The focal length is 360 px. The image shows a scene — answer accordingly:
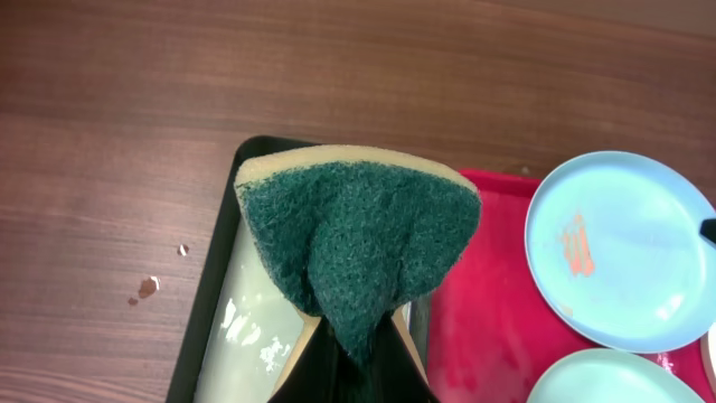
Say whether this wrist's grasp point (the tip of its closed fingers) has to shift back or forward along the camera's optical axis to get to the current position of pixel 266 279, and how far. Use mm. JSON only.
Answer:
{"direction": "forward", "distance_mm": 233}

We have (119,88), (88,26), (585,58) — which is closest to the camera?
(119,88)

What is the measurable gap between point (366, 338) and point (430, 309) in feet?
0.777

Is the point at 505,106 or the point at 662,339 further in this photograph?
the point at 505,106

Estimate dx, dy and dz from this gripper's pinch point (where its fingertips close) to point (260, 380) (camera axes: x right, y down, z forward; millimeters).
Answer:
(-81, 113, 203)

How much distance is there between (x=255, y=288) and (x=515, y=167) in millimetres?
293

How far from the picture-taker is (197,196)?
1.165 feet

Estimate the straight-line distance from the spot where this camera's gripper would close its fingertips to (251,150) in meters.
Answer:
0.271

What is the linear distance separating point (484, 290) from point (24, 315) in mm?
404

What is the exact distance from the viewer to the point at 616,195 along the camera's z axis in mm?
366

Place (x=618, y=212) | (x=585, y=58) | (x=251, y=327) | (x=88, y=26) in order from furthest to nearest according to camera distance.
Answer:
(x=585, y=58) → (x=88, y=26) → (x=618, y=212) → (x=251, y=327)

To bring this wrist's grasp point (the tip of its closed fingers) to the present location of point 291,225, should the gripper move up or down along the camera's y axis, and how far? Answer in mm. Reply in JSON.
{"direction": "up", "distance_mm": 29}

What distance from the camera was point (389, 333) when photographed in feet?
0.260

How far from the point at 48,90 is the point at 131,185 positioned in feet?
0.507

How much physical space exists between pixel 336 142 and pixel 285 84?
3.69 inches

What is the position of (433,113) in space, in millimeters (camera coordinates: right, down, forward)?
(84, -100, 409)

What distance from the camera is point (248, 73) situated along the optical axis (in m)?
0.412

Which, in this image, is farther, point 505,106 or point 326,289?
point 505,106

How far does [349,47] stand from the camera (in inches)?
17.10

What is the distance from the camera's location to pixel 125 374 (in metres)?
0.294

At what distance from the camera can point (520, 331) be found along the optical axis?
32.8 cm

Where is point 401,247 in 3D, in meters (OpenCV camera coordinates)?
(0.010, 0.010, 0.082)

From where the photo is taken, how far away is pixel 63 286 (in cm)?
31.5

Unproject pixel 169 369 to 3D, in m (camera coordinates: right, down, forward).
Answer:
(-0.156, 0.138, 0.298)

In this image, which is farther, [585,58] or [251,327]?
[585,58]

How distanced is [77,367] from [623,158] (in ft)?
1.750

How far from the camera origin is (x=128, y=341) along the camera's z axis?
0.303 meters
